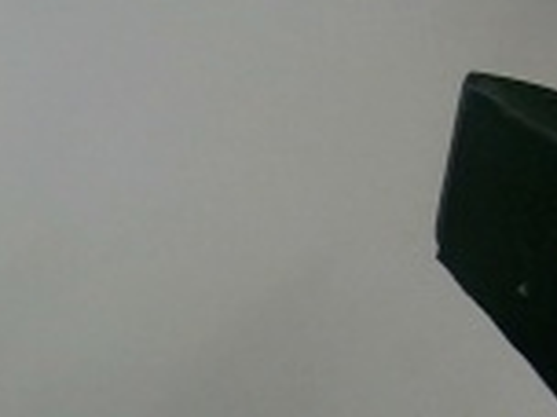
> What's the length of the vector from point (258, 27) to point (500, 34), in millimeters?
approximately 91 mm
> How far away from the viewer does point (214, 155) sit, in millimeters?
approximately 251 mm
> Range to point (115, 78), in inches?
approximately 10.6 in
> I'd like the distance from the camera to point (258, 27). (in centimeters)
approximately 30.2 cm
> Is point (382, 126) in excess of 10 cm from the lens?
yes
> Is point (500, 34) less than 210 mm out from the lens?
no
